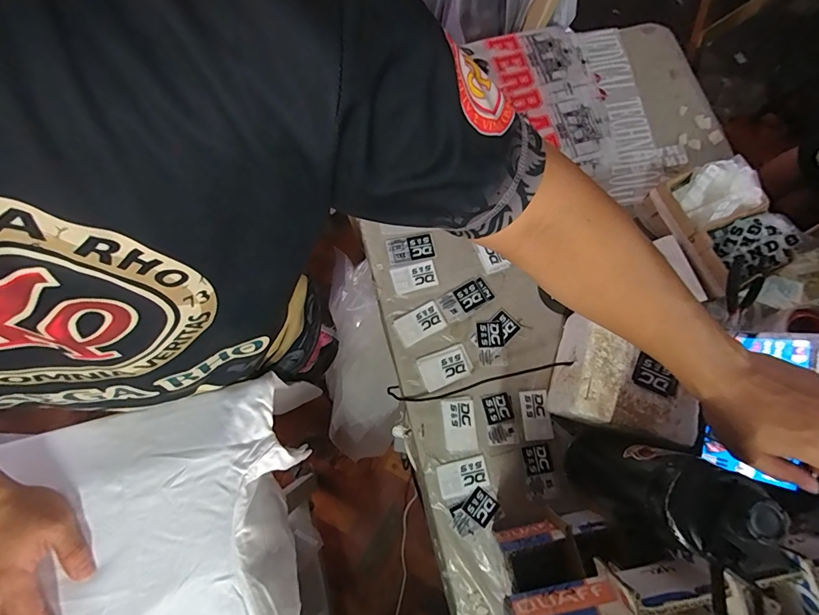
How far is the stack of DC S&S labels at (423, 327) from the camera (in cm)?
58.9
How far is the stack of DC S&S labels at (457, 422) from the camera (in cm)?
55.5
